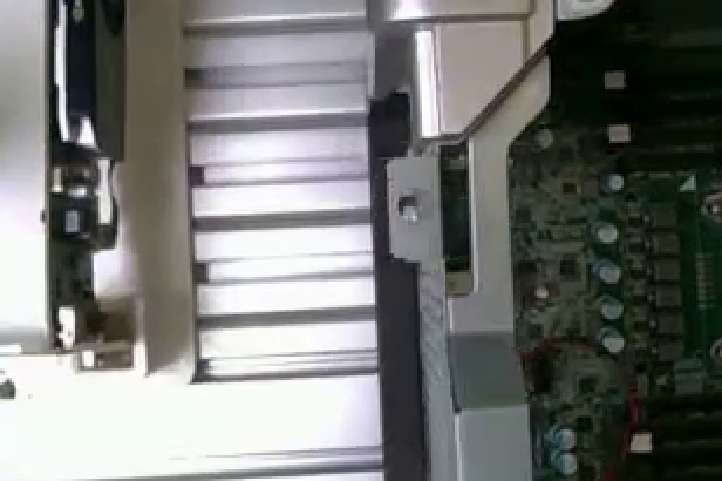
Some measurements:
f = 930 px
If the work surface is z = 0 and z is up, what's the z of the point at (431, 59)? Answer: 16.4 centimeters
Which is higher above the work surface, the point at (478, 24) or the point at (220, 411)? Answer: the point at (478, 24)
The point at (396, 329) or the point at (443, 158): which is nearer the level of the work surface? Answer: the point at (396, 329)
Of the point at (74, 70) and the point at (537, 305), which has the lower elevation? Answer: the point at (537, 305)
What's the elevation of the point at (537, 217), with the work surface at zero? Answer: 1.6 centimeters
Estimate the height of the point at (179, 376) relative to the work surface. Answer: 0.0 centimeters
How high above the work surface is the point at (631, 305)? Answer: 1.6 centimeters
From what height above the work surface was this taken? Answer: 37.8 centimeters
